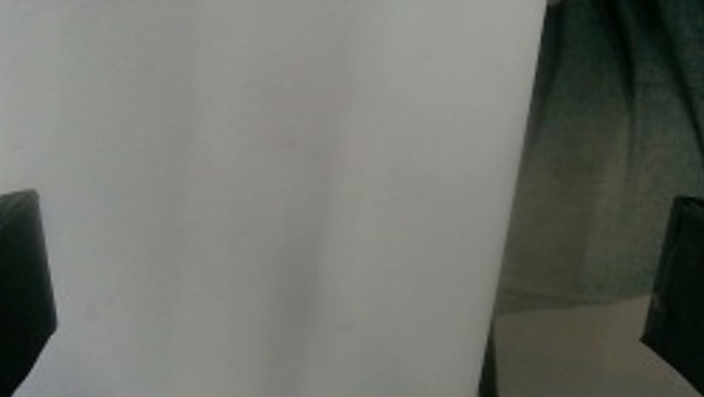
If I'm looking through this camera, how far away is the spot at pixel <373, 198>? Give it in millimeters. 242 millimeters
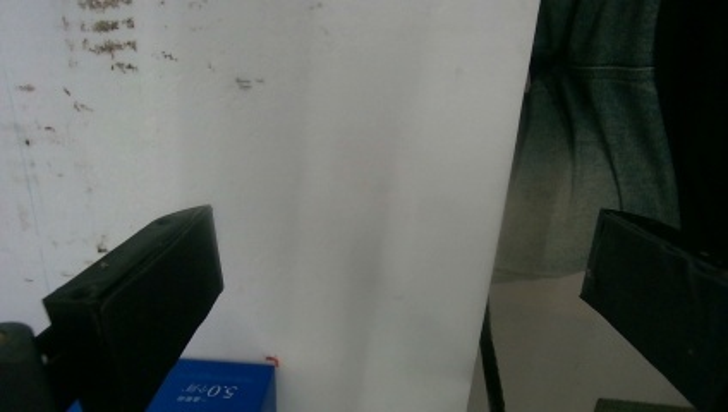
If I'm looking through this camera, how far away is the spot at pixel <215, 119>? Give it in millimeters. 219 millimeters
